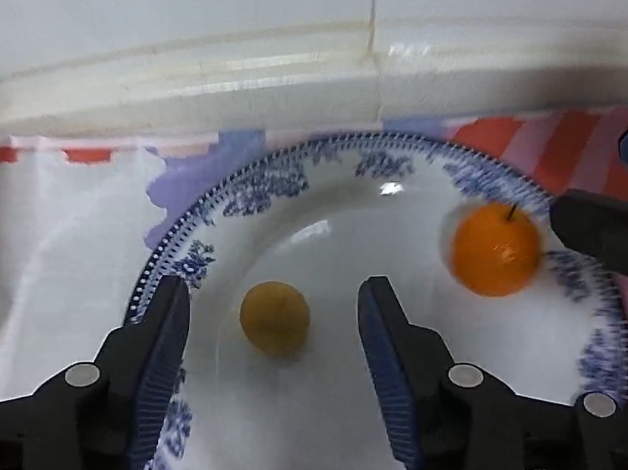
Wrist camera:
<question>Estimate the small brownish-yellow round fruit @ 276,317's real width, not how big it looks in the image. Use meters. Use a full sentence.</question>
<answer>In reality, the small brownish-yellow round fruit @ 276,317 is 0.03 metres wide.</answer>
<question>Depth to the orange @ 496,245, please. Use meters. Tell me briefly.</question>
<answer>The scene depth at the orange @ 496,245 is 0.17 metres.</answer>
